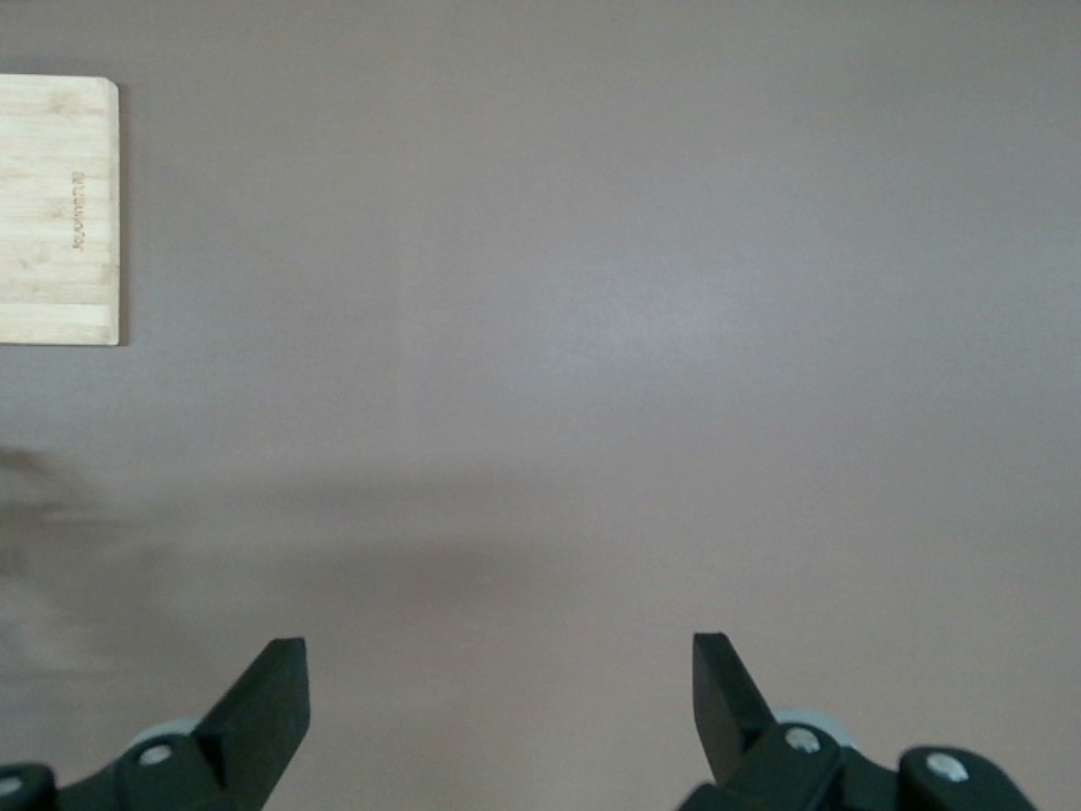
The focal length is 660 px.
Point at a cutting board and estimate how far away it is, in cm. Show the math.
Pixel: (58, 119)
Edges: (59, 76), (59, 343)
Apparent size = 343 − 76 = 267 px
True size ≈ 24.0 cm
Depth = focal length × true size ÷ apparent size = 660 × 24.0 ÷ 267 = 59.3 cm
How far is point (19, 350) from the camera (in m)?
0.61
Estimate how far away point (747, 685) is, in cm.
12.2
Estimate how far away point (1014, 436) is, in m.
0.61
